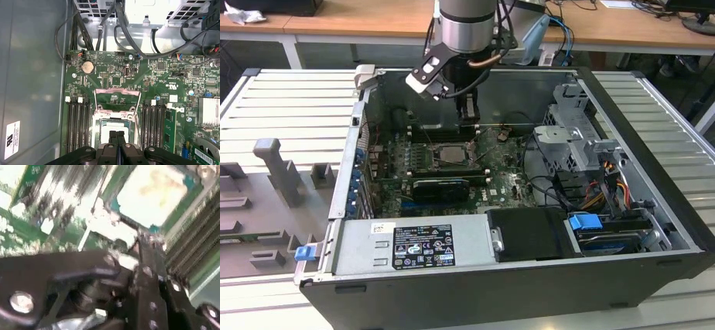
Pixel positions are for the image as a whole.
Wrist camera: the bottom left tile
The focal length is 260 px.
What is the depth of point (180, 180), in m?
0.192
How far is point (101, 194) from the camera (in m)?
0.201
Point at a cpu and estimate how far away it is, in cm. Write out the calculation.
Position in the image: (151, 187)
Edge pixels: (133, 219), (170, 166)
Span in the image = √((170 − 133)² + (219 − 166)²) = 65 px
Actual span ≈ 4.8 cm
Depth = focal length × actual span / span in the image = 260 × 4.8 / 65 = 19.2 cm
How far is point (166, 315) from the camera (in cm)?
9.3
